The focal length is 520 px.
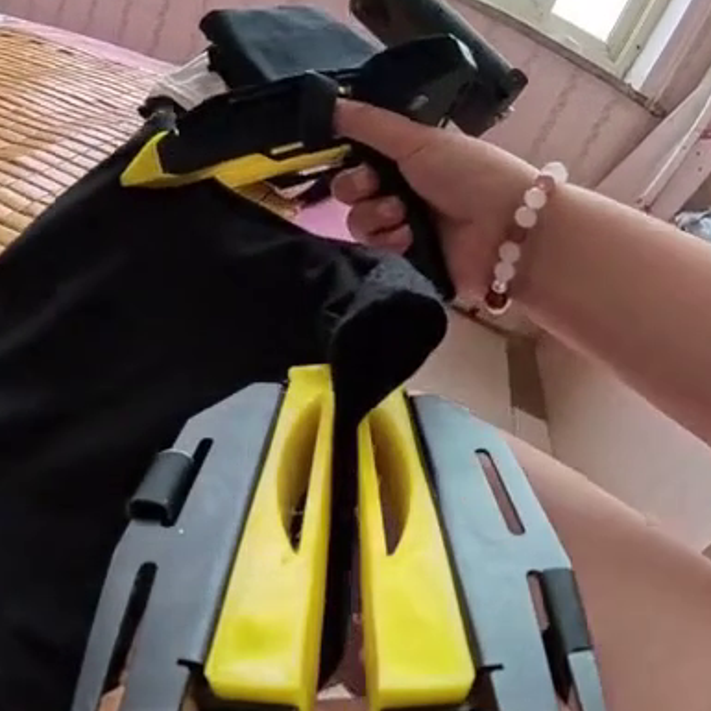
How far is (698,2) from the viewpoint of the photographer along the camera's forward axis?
108.8 centimetres

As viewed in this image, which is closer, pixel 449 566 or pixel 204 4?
pixel 449 566

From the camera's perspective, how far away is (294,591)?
71 mm

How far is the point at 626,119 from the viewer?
4.420 ft

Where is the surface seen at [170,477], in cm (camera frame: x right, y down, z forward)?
(-3.3, 2.1, 8.6)

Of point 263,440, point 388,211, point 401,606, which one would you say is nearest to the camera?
point 401,606

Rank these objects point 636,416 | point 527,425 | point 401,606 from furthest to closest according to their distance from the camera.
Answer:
1. point 527,425
2. point 636,416
3. point 401,606

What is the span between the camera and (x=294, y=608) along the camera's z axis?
6.8 centimetres

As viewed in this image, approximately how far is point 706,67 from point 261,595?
176.3cm

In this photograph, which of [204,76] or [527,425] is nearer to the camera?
[204,76]

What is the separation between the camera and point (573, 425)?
1412 millimetres

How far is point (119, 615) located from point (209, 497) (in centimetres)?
2.5

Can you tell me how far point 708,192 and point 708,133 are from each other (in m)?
0.22

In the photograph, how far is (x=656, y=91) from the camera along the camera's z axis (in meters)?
1.27

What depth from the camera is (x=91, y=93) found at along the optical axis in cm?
70.0

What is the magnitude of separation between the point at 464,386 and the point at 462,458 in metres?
1.47

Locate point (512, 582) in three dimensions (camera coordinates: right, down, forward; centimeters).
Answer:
(2.4, 3.4, 7.2)

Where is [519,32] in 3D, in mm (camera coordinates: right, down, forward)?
(466, -920, 1273)

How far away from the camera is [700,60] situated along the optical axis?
1179mm

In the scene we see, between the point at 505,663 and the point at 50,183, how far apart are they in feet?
1.87

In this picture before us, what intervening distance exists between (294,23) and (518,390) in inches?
50.74

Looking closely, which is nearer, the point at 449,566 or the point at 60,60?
the point at 449,566

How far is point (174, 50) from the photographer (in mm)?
1441
